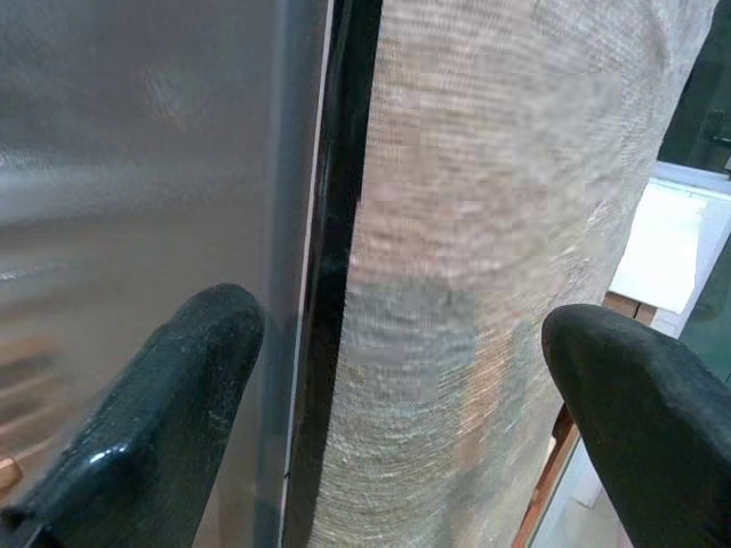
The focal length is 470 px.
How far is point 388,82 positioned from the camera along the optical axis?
8.2cm

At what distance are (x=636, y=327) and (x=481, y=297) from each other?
3.6cm

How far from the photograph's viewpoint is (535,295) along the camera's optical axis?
129 mm

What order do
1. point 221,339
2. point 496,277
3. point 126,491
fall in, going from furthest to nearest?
1. point 496,277
2. point 221,339
3. point 126,491

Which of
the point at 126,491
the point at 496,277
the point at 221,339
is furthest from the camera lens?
the point at 496,277

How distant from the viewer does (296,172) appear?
0.291ft

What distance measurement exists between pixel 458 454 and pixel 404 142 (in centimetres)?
10.1

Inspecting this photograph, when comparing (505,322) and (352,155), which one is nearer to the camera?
(352,155)

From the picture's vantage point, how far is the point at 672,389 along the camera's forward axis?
0.065 m

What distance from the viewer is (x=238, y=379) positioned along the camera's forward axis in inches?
3.64

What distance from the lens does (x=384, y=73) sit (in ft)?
0.266

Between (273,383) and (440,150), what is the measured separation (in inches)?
2.57

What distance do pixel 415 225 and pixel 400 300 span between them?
0.057 feet

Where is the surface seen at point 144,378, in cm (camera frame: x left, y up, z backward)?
(3.0, -1.4, -6.4)

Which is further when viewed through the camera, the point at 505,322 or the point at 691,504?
the point at 505,322

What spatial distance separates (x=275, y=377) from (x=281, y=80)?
6.5 centimetres

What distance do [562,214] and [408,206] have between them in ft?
0.172

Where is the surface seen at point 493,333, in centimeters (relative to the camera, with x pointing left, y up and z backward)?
(-3.3, -1.5, -12.3)

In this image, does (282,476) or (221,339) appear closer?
(221,339)

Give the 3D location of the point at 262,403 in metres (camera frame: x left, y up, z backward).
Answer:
(0.026, -0.031, -0.116)

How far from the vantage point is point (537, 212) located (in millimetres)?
112

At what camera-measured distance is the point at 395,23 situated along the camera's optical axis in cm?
7.8

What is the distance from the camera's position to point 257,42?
8.8 cm
